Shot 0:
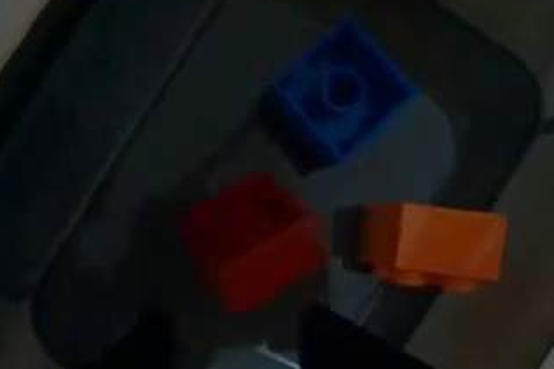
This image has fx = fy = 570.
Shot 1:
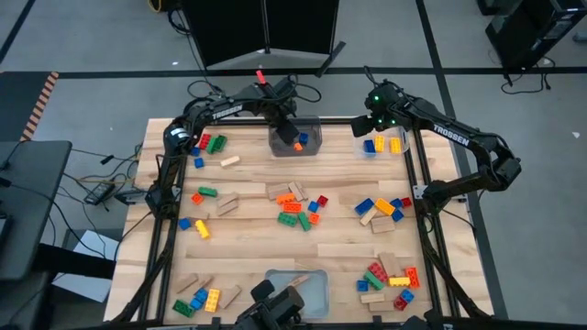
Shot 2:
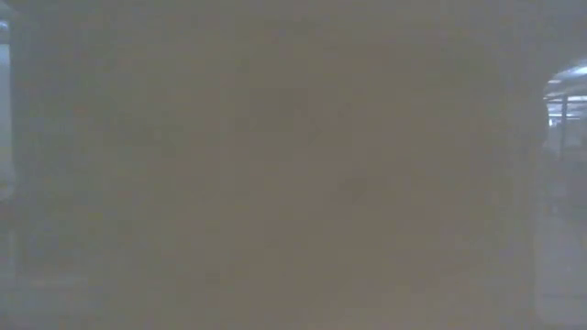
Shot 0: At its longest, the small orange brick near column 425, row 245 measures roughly four centimetres.
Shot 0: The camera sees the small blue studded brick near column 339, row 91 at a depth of seventeen centimetres.
